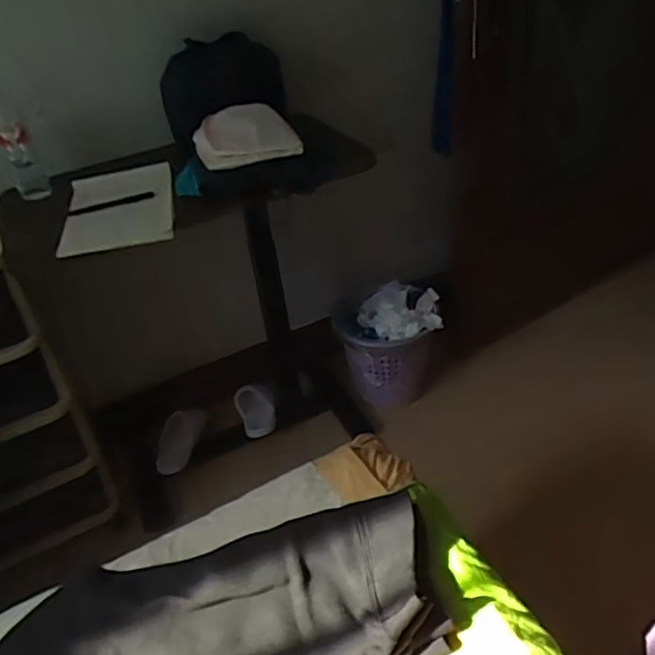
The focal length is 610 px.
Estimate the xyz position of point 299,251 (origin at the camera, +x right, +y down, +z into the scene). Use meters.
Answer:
(-0.069, -0.188, 1.519)

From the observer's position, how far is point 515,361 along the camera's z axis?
216.6 centimetres

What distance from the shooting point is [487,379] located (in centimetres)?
210.9

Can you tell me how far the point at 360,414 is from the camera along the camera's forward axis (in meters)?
2.12

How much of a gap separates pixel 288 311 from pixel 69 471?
29.80 inches

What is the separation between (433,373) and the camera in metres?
1.93

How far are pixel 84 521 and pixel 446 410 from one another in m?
1.14

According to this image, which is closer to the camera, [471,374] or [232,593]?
[232,593]

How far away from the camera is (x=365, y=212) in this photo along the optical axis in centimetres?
158.8

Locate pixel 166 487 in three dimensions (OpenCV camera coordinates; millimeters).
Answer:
(-428, 426, 1632)

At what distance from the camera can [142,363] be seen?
168.5cm

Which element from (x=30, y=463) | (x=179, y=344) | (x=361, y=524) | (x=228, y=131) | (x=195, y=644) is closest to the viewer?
(x=195, y=644)

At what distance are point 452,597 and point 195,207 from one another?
0.78m

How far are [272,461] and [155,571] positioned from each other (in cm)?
102.5

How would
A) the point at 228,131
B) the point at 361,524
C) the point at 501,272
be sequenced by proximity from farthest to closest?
the point at 501,272 → the point at 228,131 → the point at 361,524

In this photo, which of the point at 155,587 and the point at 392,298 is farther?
the point at 392,298

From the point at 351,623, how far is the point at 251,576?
0.409 ft

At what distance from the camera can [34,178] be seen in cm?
125.0

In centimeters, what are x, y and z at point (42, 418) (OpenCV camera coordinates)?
(-61.6, 19.6, 132.2)

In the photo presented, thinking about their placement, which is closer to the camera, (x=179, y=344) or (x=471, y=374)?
(x=179, y=344)

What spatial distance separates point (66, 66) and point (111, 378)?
851 millimetres

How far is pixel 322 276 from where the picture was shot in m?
1.74

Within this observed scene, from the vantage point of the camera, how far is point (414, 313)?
1.68 metres
